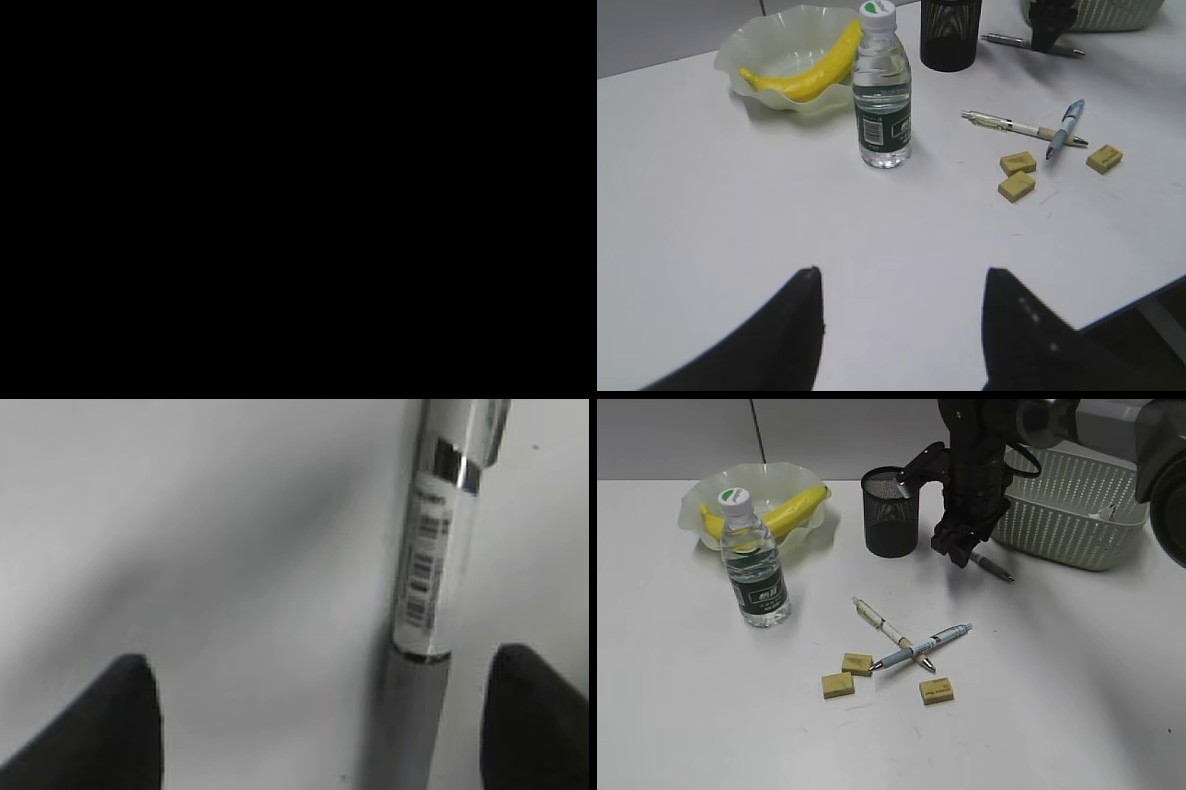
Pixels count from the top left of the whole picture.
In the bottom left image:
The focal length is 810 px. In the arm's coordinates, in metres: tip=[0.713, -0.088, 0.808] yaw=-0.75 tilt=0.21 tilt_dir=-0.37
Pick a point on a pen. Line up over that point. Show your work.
Pen: pixel (457, 512)
Spot straight below the gripper: (292, 632)
Offset right in the picture ~ 0.028 m
Offset up in the picture ~ 0.022 m
Picture right, in the arm's axes = (cos(yaw), sin(yaw)) = (cos(-0.75), sin(-0.75)) = (0.732, -0.682)
Picture up, in the arm's axes = (-sin(yaw), cos(yaw)) = (0.682, 0.732)
Move = offset right * picture right + offset up * picture up = 0.028 * (0.732, -0.682) + 0.022 * (0.682, 0.732) = (0.036, -0.003) m
Target = tip + move = (0.713, -0.088) + (0.036, -0.003) = (0.749, -0.091) m
Distance to move = sqrt(0.036**2 + (-0.003)**2) = 0.036 m
Lined up already (within 0.02 m)? 0.036 >= 0.02, so no
